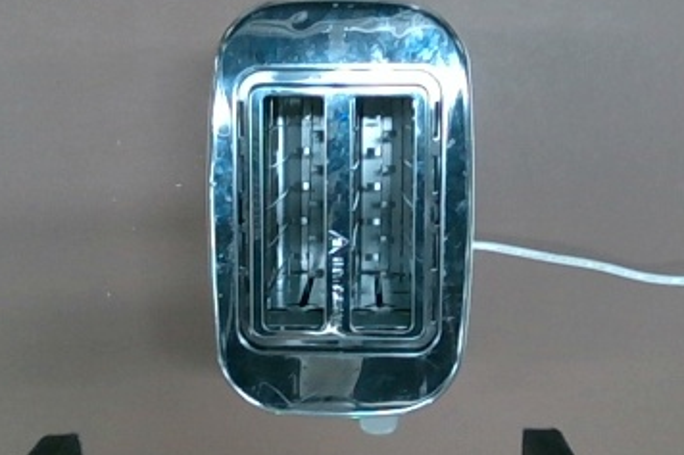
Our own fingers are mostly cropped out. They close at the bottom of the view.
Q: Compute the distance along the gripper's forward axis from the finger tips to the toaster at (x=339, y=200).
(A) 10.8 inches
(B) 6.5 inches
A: (A)
